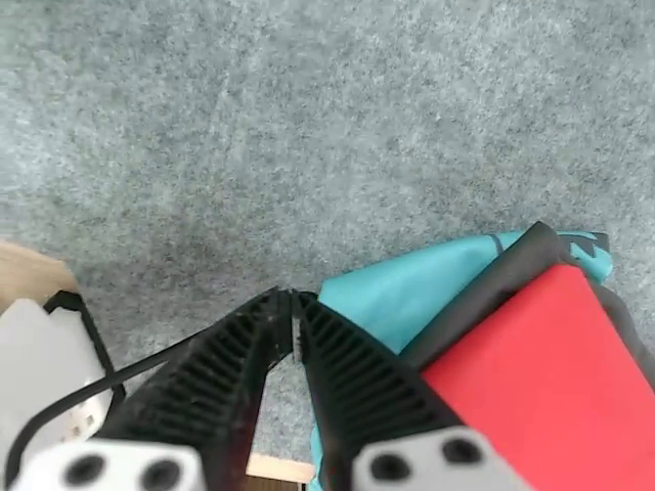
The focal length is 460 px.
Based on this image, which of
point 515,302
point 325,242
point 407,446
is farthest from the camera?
point 325,242

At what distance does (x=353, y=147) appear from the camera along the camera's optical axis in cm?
19.4

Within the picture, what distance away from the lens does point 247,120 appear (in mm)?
185

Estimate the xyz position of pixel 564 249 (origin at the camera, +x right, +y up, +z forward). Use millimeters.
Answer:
(97, -4, 187)

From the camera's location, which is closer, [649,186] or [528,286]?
[528,286]

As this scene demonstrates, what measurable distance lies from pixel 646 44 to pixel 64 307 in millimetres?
268

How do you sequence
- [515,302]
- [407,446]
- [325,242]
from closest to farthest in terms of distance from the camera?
1. [407,446]
2. [515,302]
3. [325,242]

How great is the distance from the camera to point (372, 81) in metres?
0.185

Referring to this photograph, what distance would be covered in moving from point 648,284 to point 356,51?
0.620 feet

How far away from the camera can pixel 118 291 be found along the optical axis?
205mm

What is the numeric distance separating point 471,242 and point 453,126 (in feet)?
0.162

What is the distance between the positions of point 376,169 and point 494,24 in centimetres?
7.2

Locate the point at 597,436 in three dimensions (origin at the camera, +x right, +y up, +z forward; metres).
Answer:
(0.107, -0.077, 0.180)

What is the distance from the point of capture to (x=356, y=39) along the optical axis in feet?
0.587

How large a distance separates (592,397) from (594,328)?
0.027 m

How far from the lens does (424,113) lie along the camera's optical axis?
19.2cm

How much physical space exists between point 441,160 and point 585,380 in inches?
4.03

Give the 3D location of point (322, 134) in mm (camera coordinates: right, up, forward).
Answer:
(1, 43, 190)

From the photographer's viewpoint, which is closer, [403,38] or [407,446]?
[407,446]

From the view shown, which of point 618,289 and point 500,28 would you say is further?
point 618,289

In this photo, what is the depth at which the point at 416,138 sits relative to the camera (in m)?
0.195

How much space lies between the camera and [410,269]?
195 mm

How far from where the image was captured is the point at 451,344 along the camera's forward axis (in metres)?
0.177
